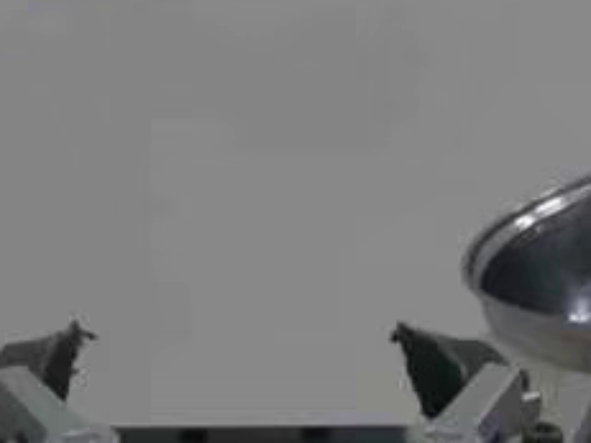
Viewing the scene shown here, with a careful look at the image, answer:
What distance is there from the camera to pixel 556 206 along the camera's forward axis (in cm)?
47.8

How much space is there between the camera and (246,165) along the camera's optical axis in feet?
2.185

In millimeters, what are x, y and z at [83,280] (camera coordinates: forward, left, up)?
(672, 172, -47)

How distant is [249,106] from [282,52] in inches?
1.93

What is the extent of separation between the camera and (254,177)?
0.669 m

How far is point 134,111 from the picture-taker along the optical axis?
64.7 cm

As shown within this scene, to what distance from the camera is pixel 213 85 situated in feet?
2.130

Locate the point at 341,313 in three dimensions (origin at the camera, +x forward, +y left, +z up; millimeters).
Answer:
(703, -35, -73)

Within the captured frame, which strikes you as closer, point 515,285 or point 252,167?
point 515,285

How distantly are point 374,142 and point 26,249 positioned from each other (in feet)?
0.954

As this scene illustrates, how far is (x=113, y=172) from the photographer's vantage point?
2.151 ft

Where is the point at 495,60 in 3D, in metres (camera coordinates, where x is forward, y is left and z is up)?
(0.673, -0.154, 0.127)

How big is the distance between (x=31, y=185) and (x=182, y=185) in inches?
4.74

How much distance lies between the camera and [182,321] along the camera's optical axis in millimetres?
689

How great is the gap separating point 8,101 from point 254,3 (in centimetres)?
20.7

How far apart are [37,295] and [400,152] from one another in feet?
1.028

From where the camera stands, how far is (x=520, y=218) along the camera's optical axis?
464 millimetres

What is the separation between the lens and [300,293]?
695 millimetres

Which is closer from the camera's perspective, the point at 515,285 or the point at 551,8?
the point at 515,285

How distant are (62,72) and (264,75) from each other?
6.22 inches
